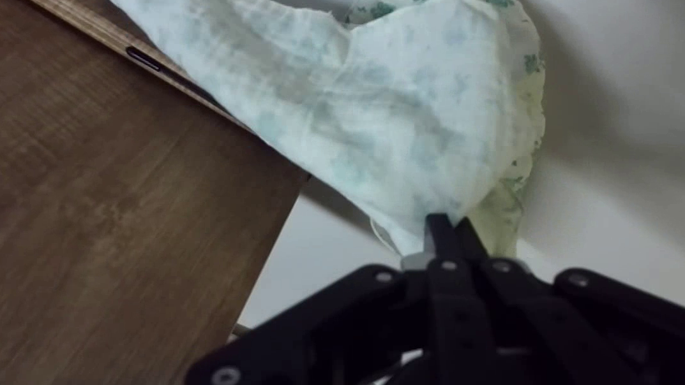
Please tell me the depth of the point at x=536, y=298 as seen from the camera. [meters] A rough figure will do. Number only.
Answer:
0.10
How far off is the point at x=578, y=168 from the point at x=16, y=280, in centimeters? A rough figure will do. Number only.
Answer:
31
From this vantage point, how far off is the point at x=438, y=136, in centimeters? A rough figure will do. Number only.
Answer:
17
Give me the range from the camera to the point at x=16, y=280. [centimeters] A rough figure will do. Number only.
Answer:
20
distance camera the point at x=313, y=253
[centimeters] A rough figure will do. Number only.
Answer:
39
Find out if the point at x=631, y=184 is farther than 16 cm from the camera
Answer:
yes
